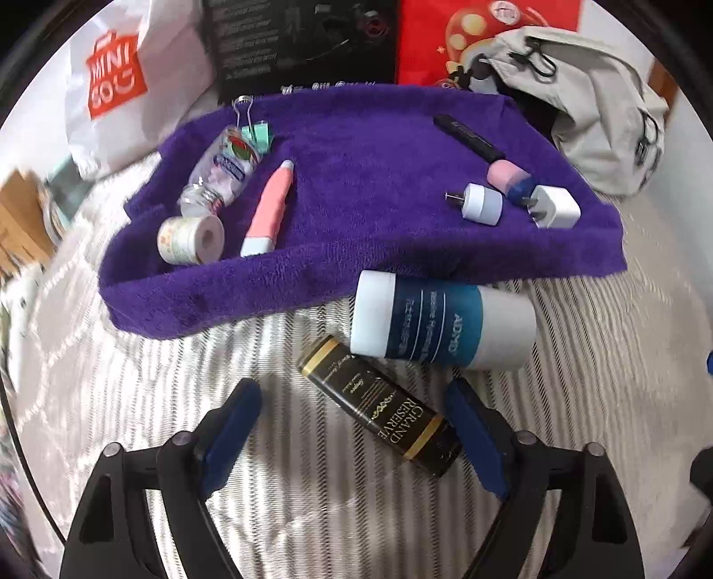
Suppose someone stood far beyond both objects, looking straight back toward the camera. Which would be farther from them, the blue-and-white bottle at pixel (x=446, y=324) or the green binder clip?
the blue-and-white bottle
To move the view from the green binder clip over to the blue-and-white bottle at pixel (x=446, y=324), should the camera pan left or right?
right
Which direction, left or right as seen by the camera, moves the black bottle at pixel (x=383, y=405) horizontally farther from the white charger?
left
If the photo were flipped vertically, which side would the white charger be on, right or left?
right
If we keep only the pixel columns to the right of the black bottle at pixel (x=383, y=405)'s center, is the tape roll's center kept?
no
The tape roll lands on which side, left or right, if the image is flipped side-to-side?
right
